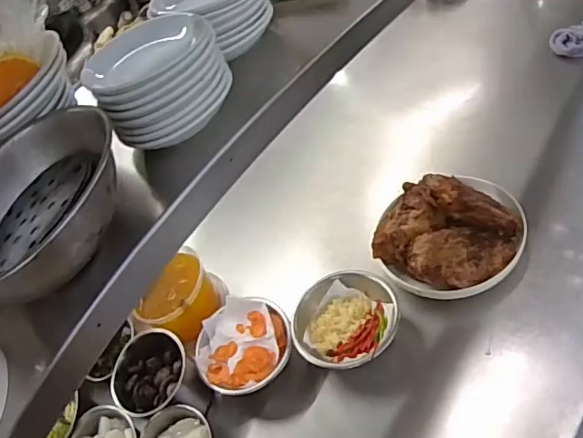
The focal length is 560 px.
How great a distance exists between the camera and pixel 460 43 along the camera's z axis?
4.925ft

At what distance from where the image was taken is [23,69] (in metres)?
0.402

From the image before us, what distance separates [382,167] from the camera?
5.265ft

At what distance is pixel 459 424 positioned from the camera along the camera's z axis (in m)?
0.659

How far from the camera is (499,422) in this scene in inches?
25.11

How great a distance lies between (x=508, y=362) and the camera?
69.3 cm

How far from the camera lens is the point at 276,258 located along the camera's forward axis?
1.841m

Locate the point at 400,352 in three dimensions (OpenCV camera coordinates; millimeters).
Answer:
(153, 192, 774)

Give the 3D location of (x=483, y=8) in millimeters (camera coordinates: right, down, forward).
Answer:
(515, -614, 1445)

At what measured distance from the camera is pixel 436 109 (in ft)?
4.949

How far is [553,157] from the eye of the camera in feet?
3.077

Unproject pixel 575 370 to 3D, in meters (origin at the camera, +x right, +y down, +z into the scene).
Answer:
(0.367, 0.202, 0.641)
